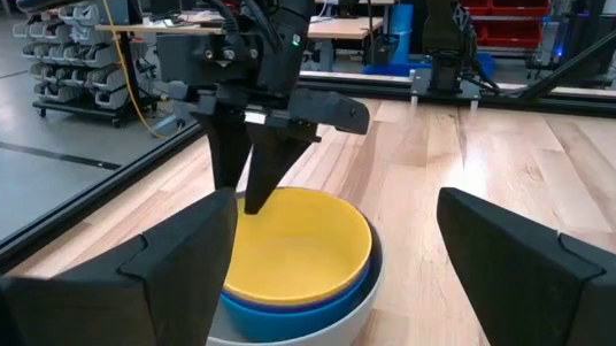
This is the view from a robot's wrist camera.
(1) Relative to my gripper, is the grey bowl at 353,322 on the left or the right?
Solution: right
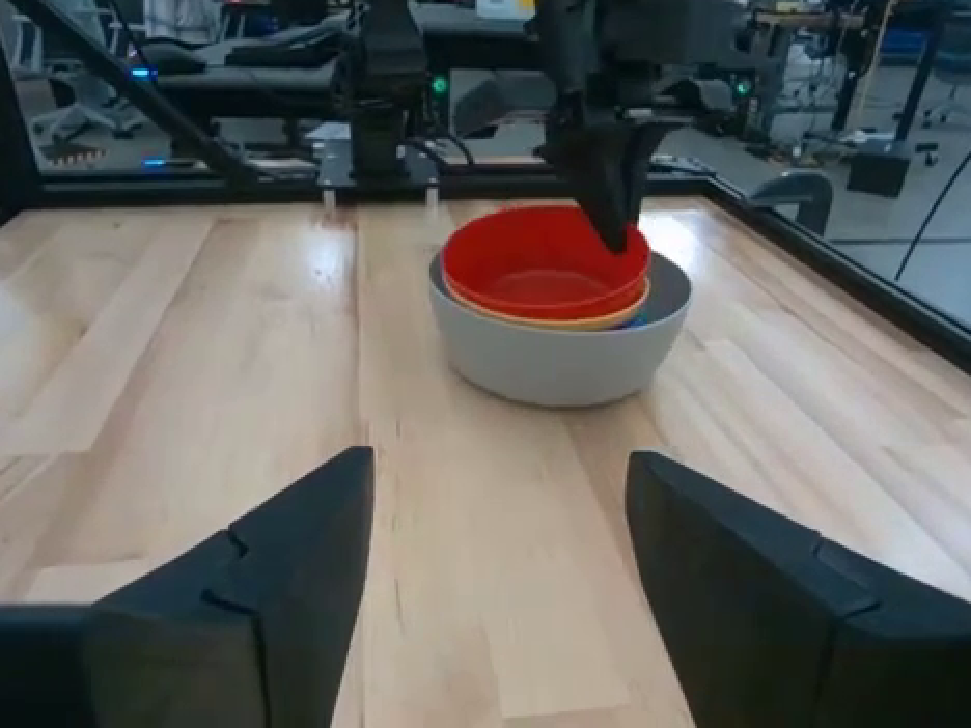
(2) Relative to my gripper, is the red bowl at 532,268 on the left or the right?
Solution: right
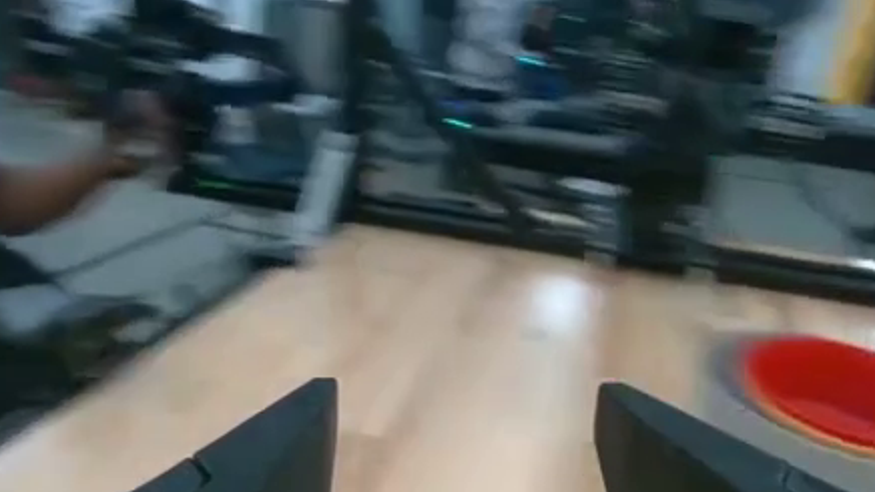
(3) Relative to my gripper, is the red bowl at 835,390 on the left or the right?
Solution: right
